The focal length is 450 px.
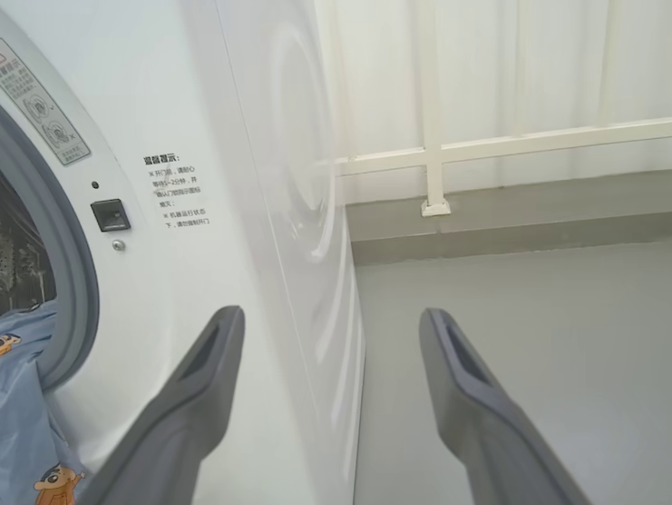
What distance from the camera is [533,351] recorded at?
730mm

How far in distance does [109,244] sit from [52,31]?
5.43 inches

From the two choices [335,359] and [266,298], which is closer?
[266,298]

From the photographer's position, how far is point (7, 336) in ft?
1.307

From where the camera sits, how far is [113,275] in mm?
314

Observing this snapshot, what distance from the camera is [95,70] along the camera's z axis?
226 millimetres

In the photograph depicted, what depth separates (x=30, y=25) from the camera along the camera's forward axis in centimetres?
21.9

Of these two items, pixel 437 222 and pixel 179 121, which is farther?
pixel 437 222

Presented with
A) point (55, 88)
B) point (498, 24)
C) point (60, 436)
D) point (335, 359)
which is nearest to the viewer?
point (55, 88)

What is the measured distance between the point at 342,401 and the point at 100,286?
1.059ft

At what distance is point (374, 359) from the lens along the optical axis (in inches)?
30.71

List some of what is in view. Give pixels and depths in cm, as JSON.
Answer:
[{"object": "white railing", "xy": [555, 134], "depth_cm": 92.3}]

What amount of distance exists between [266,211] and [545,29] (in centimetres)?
81.5

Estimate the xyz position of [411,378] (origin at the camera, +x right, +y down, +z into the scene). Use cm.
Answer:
(12.1, 20.4, 72.5)

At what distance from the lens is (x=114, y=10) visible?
210 millimetres

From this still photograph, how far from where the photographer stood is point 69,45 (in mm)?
222

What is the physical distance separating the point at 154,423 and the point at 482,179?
1.090 meters

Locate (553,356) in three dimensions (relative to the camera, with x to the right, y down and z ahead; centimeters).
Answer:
(34.6, 16.6, 71.6)
